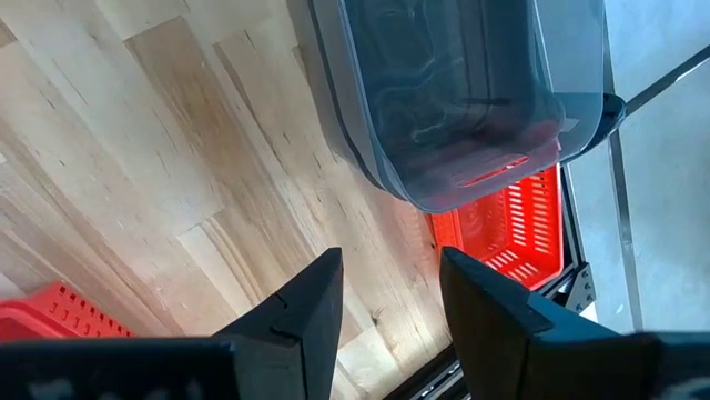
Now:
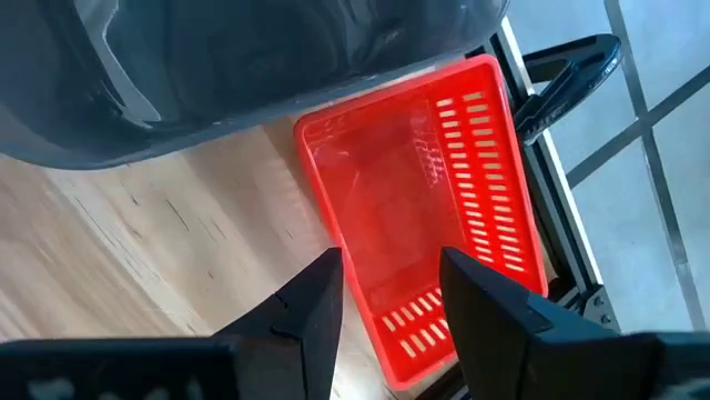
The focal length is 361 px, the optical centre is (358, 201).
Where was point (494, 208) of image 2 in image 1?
[534, 211]
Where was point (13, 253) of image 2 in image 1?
[253, 230]
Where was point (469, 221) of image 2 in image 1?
[513, 217]
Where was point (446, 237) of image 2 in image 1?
[495, 226]
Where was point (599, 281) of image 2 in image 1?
[586, 260]
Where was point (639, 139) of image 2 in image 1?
[608, 135]
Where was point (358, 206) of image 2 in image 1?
hidden
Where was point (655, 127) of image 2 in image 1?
[621, 123]
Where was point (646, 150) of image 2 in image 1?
[611, 144]
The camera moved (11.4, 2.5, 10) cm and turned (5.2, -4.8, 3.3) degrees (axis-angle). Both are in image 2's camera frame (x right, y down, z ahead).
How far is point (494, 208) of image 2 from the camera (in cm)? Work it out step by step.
Match in image 1: (534, 211)
Lens distortion: small
Without the rotation = (534, 211) rotated by (-5.2, 4.8, -3.3) degrees = (576, 234)
Parallax in x = 576 - 494 = 82 px
Pixels from centre = 576 - 358 = 218 px
Depth = (focal length · move right - pixels from centre · move ahead) / parallax = (361 · 11.4 - 218 · 10) / 82 = (4115.4 - 2180) / 82 = 1935.4 / 82 = 23.6 cm
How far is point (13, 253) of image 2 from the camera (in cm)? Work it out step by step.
Match in image 1: (253, 230)
Lens distortion: small
Without the rotation = (253, 230) rotated by (-5.2, 4.8, -3.3) degrees = (287, 267)
Parallax in x = 287 - 13 = 274 px
Pixels from centre = 287 - 358 = -71 px
Depth = (focal length · move right - pixels from centre · move ahead) / parallax = (361 · 11.4 - (-71) · 10) / 274 = (4115.4 - (-710)) / 274 = 4825.4 / 274 = 17.6 cm
